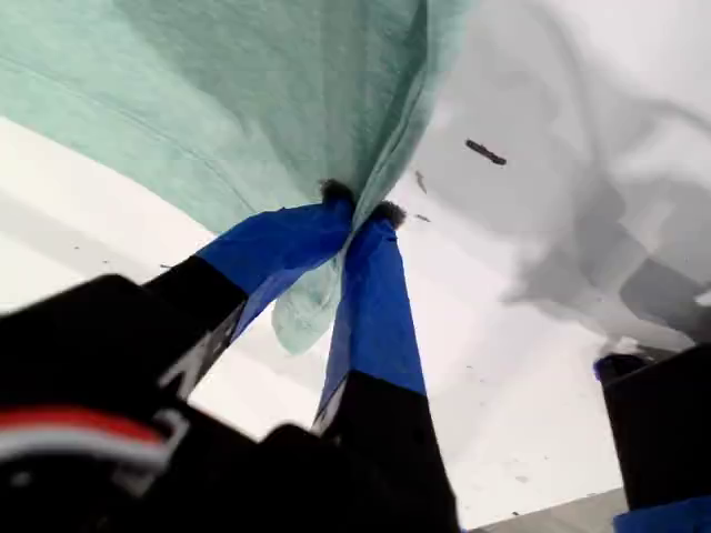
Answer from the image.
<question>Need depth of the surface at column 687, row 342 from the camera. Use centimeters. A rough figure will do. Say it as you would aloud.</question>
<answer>twenty-one centimetres</answer>
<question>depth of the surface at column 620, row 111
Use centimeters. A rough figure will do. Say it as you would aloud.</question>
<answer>sixteen centimetres</answer>
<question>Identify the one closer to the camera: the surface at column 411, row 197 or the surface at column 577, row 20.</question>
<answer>the surface at column 577, row 20</answer>
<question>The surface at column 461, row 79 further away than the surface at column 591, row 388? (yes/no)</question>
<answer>no</answer>
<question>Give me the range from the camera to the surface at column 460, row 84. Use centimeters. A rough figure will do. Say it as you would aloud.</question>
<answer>sixteen centimetres</answer>
